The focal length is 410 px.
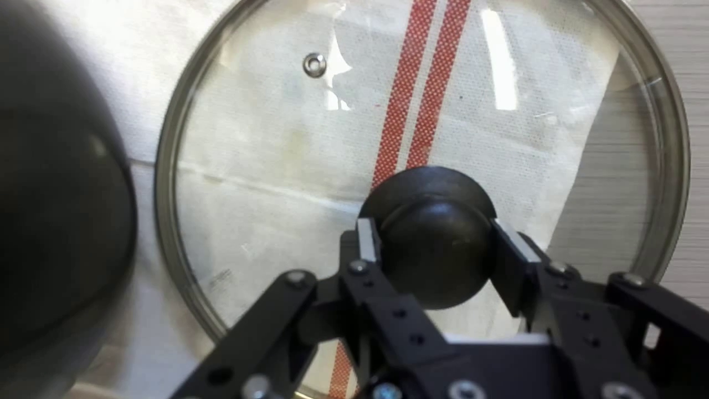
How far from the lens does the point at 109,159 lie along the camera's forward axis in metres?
0.187

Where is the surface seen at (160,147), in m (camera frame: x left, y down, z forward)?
(0.096, -0.026, 0.201)

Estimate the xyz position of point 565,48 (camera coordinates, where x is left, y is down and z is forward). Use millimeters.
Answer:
(-98, -71, 190)

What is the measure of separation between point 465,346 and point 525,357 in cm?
1.3

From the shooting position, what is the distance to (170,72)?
0.639ft

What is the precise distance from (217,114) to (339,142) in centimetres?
6.1

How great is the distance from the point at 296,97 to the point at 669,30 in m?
0.176

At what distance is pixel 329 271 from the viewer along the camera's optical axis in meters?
0.222

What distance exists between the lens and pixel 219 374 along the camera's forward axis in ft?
0.272

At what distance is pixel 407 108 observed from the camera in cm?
19.8

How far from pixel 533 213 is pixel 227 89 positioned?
0.548 feet

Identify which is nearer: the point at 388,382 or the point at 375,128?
the point at 388,382

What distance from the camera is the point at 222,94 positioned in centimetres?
19.7

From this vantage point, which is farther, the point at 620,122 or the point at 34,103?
the point at 620,122

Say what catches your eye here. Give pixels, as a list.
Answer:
- round glass lid (332, 149)

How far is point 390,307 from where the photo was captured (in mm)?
98

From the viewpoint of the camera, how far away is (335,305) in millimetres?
115

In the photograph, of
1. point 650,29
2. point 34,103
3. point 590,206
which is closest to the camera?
point 34,103
